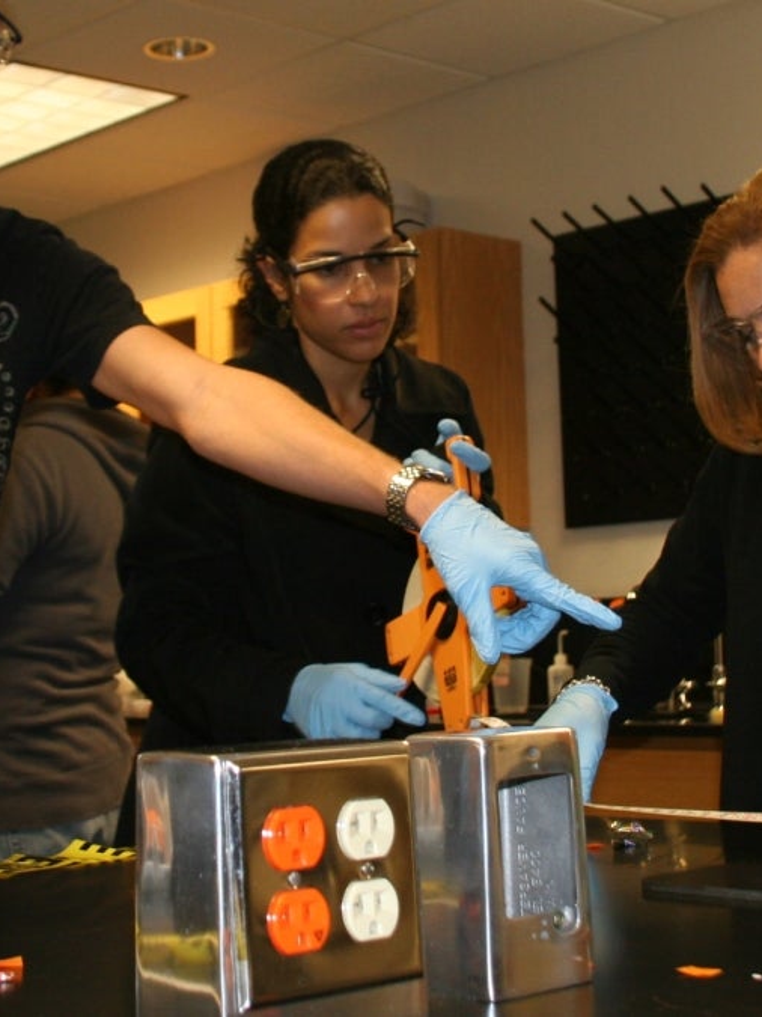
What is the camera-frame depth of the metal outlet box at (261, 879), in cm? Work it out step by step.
Edge pixels: (135, 881), (417, 881)
Real span across the line of sight ~ 15.1 cm
Apparent span = 417 - 135 = 282 px
Focal length ~ 1650 px
Distance from the camera = focal length * real span / apparent span = 1650 * 15.1 / 282 = 88.4 cm
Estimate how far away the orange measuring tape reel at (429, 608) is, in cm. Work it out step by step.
Edge pixels: (471, 438), (401, 681)
Real span across the line of sight ~ 25.1 cm
Apparent span = sqrt((471 - 401)**2 + (681 - 438)**2) = 253 px
Distance from the camera = focal length * real span / apparent span = 1650 * 25.1 / 253 = 163.7 cm
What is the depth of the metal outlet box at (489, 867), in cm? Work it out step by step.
Edge pixels: (492, 729), (511, 1001)
Real span across the line of sight ~ 14.9 cm
Apparent span = sqrt((511 - 492)**2 + (1001 - 729)**2) = 273 px
Distance from the camera = focal length * real span / apparent span = 1650 * 14.9 / 273 = 90.1 cm
